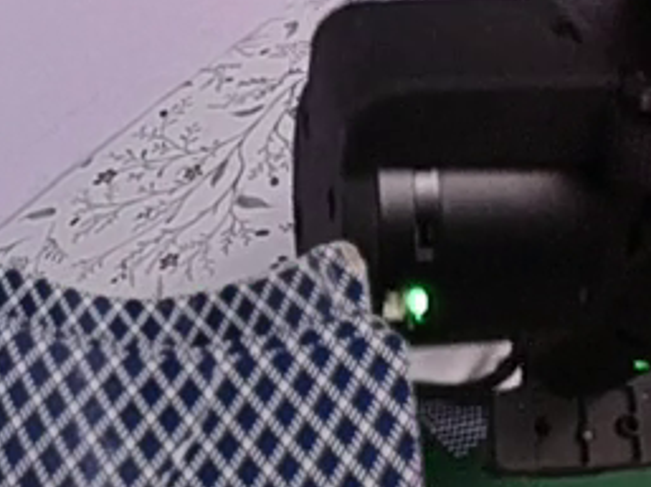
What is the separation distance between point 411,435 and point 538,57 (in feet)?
0.293

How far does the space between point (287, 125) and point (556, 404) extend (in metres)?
0.407

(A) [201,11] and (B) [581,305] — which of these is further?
(A) [201,11]

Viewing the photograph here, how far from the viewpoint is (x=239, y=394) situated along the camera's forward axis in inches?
3.41

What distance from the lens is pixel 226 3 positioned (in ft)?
2.364

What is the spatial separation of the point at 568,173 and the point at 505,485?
261mm

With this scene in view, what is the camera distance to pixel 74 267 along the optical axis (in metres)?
0.572

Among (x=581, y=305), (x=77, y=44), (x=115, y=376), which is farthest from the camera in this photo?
(x=77, y=44)

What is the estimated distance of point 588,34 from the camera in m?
0.161

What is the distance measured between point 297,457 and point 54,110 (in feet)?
1.966

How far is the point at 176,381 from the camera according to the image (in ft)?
0.283

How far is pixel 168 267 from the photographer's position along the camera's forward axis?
1.803 ft

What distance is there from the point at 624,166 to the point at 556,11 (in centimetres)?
3.7

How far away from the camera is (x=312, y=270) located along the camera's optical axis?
0.103m

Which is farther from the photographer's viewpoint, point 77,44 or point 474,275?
point 77,44

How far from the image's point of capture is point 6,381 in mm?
81

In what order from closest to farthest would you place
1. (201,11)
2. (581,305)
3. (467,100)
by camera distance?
(467,100), (581,305), (201,11)

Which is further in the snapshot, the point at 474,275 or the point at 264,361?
the point at 474,275

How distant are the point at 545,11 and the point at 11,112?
523mm

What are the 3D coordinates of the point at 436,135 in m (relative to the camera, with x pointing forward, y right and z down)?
(0.148, 0.019, -0.018)

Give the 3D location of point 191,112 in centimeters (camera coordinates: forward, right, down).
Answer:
(67.7, -10.6, -10.4)

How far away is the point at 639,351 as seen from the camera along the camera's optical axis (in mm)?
211

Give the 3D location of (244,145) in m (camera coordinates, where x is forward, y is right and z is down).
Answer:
(0.627, -0.059, -0.071)
